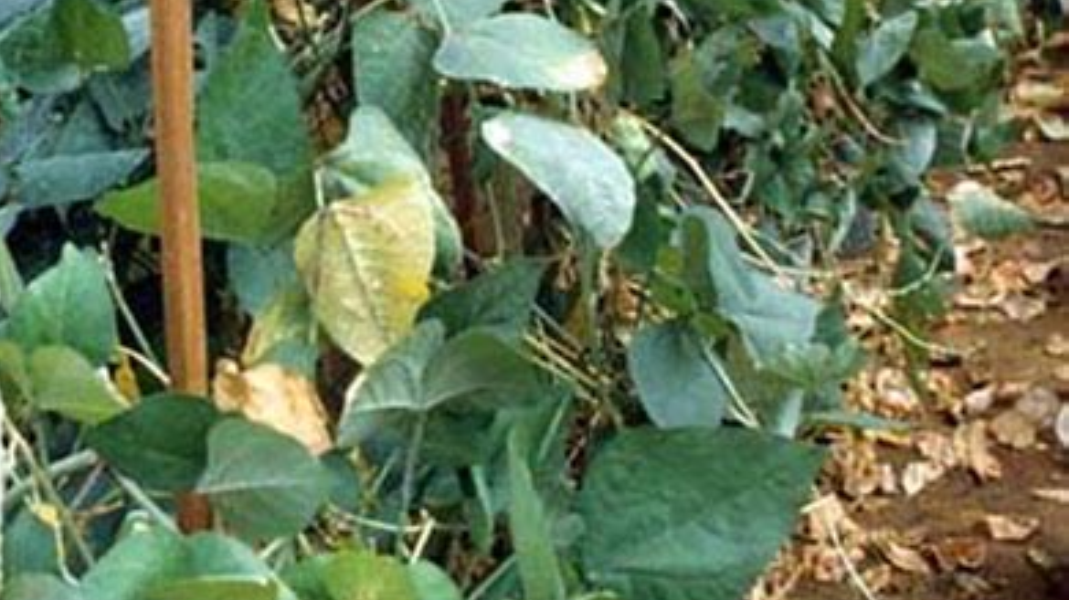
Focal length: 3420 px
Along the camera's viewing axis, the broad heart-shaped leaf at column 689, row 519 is 1.79 metres out.
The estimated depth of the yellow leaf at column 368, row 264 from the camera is 1.80 metres.
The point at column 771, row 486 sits 1.77 metres from the camera.
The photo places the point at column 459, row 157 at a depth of 2.16 metres.
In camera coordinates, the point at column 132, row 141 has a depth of 2.03 metres.
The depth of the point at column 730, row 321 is 2.12 metres.
